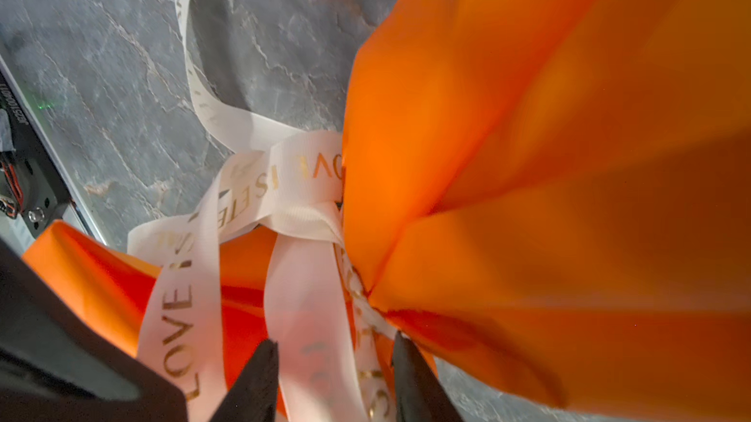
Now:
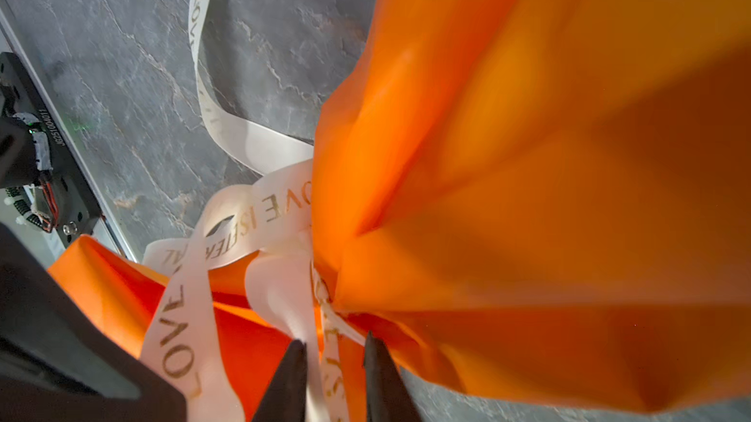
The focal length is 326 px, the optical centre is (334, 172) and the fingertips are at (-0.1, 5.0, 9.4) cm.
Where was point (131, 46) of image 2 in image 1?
[99, 15]
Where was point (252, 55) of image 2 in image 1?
[235, 29]
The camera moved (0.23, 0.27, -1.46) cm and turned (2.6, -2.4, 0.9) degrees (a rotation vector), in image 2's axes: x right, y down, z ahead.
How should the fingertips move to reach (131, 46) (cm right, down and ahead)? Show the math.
Same point in image 1: (99, 15)
Lens distortion: small
Without the rotation = (99, 15) rotated by (-2.6, 2.4, -0.9) degrees = (121, 40)
Disparity in x = 121 - 131 = -10 px
Pixels from centre = 121 - 334 = -213 px
Depth = (focal length * move right - pixels from centre * move ahead) / disparity = (326 * 0.23 - (-213) * (-1.46)) / (-10) = (74.98 - 310.98) / (-10) = -236 / (-10) = 23.6 cm
Right of the camera ~ -14.8 cm
Down from the camera ~ -8.6 cm
Offset = (right, down, depth) - fingertips = (-14.8, -8.6, 23.6) - (-0.1, 5.0, 9.4) = (-14.7, -13.6, 14.2) cm
Between the fingers? no
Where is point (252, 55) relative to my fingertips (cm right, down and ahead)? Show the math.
Same point in image 1: (235, 29)
Lens distortion: small
Without the rotation = (235, 29) rotated by (-2.6, 2.4, -0.9) degrees = (249, 49)
Disparity in y = 49 - 55 = -6 px, too small to triangulate
Estimated depth ~ 19.0 cm
Right of the camera ~ -4.8 cm
Down from the camera ~ -6.4 cm
Offset = (right, down, depth) - fingertips = (-4.8, -6.4, 19.0) - (-0.1, 5.0, 9.4) = (-4.7, -11.4, 9.6) cm
Between the fingers? no
